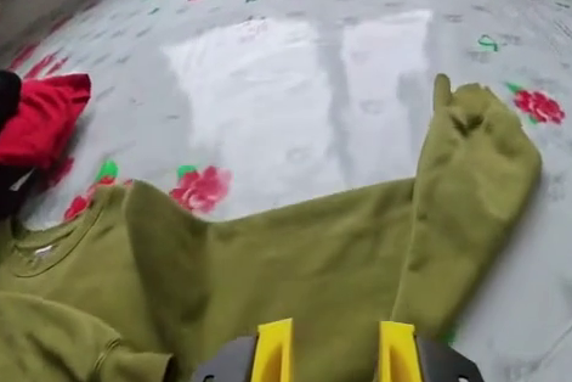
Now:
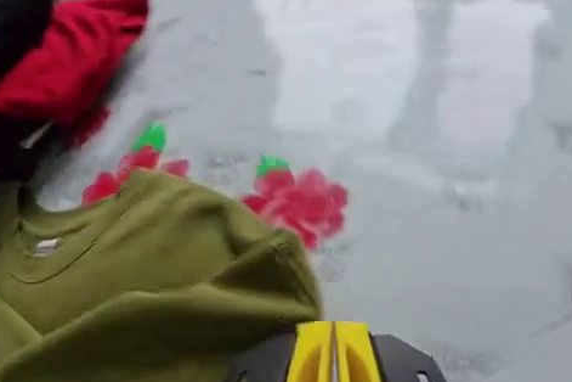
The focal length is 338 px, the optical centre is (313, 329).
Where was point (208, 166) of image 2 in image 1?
[148, 179]
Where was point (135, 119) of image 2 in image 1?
[94, 161]
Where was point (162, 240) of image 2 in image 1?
[124, 223]
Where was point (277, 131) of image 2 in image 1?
[188, 151]
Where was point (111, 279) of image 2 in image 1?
[93, 253]
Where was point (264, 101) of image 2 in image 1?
[178, 135]
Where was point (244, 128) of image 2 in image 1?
[168, 153]
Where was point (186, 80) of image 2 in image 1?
[126, 131]
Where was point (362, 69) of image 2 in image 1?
[237, 103]
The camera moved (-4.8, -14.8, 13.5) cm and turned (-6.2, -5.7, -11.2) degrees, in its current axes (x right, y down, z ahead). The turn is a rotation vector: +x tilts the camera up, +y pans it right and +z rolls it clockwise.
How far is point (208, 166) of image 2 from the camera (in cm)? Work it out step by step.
Same point in image 1: (148, 179)
Lens distortion: too large to triangulate
Depth by eye ≈ 27.7 cm
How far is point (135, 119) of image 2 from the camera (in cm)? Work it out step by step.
Same point in image 1: (94, 161)
Lens distortion: too large to triangulate
Depth by eye ≈ 31.7 cm
